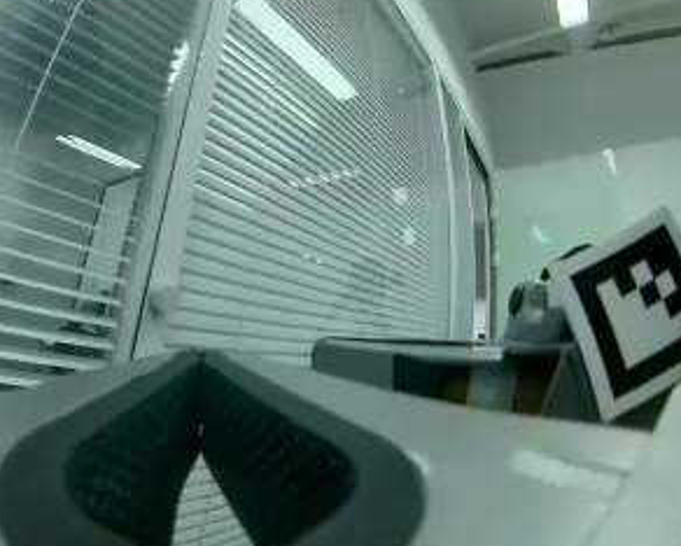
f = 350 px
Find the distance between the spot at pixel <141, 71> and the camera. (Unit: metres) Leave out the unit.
0.302
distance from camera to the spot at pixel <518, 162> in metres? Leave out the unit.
2.758
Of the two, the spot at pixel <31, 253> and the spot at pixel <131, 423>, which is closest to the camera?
spot at pixel <131, 423>
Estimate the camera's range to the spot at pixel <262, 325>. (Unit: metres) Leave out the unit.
0.486
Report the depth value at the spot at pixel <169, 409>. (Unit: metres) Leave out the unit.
0.087
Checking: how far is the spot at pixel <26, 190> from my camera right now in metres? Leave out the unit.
0.214
